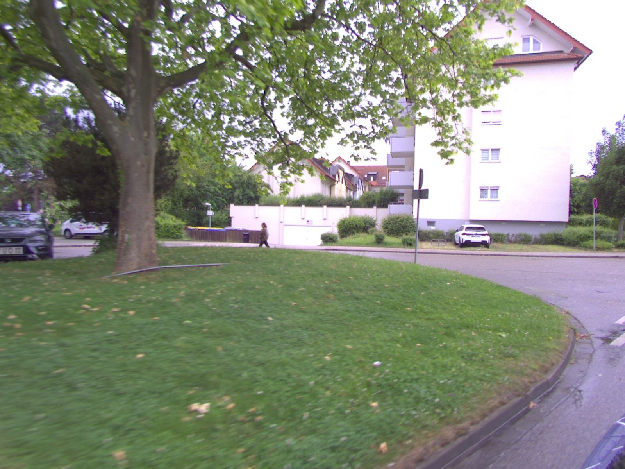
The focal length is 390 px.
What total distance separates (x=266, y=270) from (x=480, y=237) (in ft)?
66.3

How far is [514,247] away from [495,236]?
17.0 feet

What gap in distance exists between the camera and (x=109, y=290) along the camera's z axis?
535cm

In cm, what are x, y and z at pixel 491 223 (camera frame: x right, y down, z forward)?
(1377, -83, 2955)

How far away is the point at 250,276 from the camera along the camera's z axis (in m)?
6.63

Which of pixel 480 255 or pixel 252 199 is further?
pixel 252 199

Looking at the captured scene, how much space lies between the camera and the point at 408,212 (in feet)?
96.8

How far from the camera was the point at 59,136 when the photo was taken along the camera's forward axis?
11432 mm

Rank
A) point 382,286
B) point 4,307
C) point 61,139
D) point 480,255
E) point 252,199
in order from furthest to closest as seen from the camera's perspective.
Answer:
point 252,199 → point 480,255 → point 61,139 → point 382,286 → point 4,307

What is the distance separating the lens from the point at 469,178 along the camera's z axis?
29.9 metres

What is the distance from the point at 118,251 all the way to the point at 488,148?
28.7 m

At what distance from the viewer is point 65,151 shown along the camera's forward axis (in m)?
13.6

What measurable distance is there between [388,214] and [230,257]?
869 inches

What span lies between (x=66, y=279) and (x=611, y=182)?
29.2 metres

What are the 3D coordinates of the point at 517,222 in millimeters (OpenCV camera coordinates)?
(15507, -831, 29056)

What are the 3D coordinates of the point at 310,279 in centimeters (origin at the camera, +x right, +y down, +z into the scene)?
(-2, 75, 675)

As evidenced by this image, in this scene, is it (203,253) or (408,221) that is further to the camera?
(408,221)

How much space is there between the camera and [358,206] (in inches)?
1490

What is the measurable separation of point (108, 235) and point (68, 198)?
15588mm

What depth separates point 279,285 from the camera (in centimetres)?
613

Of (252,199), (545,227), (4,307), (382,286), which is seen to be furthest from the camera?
(252,199)

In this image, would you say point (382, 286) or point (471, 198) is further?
point (471, 198)

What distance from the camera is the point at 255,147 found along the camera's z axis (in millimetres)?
13246
